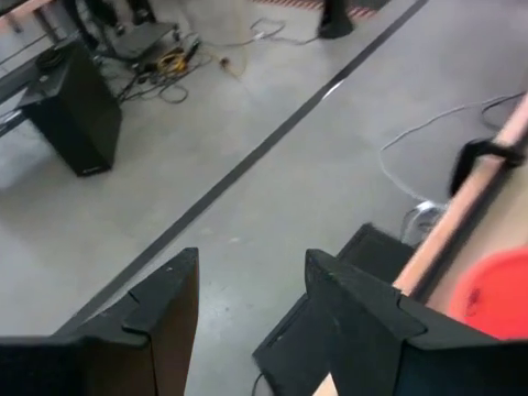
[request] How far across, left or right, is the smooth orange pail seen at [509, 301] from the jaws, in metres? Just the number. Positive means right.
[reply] 0.292
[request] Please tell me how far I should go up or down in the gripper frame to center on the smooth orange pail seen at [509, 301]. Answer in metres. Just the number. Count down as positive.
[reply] 0.170
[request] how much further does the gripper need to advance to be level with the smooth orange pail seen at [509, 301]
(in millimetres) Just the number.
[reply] 216
